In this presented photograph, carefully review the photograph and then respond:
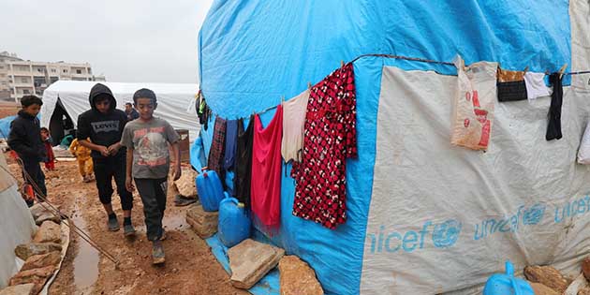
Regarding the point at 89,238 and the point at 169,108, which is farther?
the point at 169,108

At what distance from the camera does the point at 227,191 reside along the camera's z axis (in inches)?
164

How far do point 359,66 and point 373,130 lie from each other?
463mm

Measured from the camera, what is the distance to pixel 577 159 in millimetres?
2830

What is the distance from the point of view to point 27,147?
12.8 feet

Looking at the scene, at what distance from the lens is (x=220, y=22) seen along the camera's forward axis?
436cm

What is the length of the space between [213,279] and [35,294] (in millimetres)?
1478

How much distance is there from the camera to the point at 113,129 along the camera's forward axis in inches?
132

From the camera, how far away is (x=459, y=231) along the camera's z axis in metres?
2.31

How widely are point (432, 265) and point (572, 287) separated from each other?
155 centimetres

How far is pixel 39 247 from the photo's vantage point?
2854 millimetres

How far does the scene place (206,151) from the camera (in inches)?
225

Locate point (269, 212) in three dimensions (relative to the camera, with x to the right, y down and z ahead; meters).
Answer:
(-0.27, 0.68, 2.85)

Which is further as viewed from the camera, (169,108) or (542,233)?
(169,108)

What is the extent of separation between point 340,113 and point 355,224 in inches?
32.8

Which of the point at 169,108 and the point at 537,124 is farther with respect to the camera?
the point at 169,108

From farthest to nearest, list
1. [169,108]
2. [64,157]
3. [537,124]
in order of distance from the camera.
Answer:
[169,108] → [64,157] → [537,124]

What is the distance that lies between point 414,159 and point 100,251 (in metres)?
3.39

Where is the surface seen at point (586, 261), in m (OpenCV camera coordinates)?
(3.03, 1.18, 2.82)

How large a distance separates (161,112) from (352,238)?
11621 mm

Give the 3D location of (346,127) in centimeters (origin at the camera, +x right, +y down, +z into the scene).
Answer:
(38, -14, 200)

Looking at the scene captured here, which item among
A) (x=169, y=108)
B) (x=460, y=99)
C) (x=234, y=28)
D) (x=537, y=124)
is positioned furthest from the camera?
(x=169, y=108)

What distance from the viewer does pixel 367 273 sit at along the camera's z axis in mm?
2082
